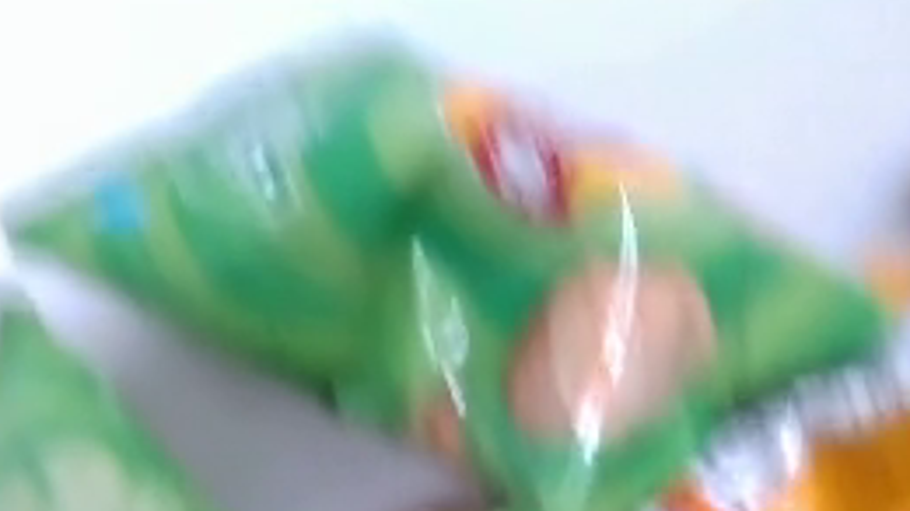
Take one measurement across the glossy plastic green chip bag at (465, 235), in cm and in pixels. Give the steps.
Real size ~ 8.8 cm
Edges: (363, 414), (534, 116)
Size in pixels = sqrt((534 - 363)**2 + (414 - 116)**2) = 344 px
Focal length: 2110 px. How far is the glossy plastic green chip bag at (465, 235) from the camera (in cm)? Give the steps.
Distance = focal length * real size / size in pixels = 2110 * 8.8 / 344 = 54.0 cm
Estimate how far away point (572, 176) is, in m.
0.506
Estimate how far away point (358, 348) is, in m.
0.527
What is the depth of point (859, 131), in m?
0.695
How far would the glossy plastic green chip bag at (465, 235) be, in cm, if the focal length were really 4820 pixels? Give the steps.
Distance = focal length * real size / size in pixels = 4820 * 8.8 / 344 = 123.3 cm
